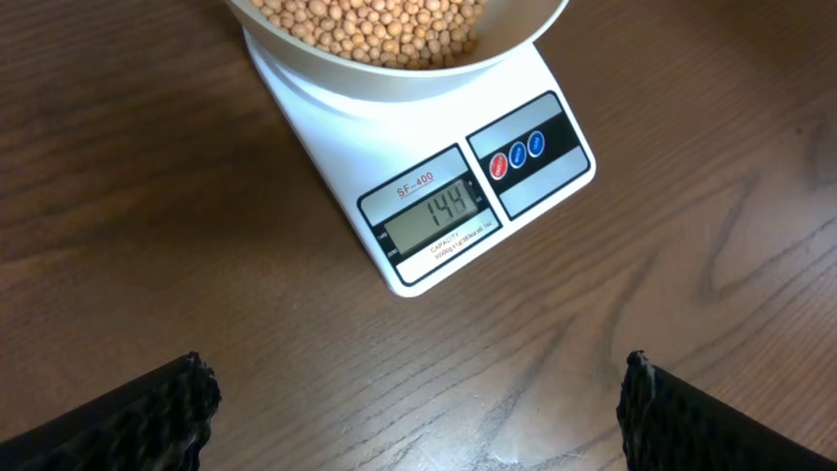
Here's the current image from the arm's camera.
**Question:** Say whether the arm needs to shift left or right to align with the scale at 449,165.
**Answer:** right

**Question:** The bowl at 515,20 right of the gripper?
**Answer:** yes

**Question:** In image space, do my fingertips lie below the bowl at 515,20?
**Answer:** yes

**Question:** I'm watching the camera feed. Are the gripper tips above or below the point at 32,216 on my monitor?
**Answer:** below

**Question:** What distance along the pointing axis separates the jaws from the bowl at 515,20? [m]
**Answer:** around 0.140 metres

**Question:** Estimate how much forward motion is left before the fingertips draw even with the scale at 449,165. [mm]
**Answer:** around 161 millimetres

